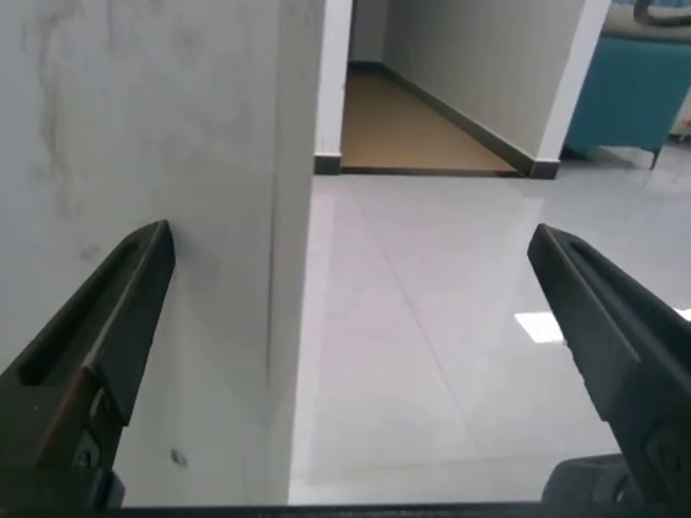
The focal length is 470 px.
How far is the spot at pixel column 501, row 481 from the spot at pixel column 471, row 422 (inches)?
Close to 4.8 inches.

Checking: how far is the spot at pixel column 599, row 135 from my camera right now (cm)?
I'd say 202.8 centimeters.

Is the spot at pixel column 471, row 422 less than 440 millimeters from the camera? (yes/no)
No

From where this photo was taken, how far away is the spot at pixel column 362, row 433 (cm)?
Roughly 83.8 centimeters from the viewpoint.

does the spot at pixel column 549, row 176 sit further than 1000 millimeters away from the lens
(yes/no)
Yes

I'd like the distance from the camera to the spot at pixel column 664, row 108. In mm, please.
About 1990 millimeters from the camera.

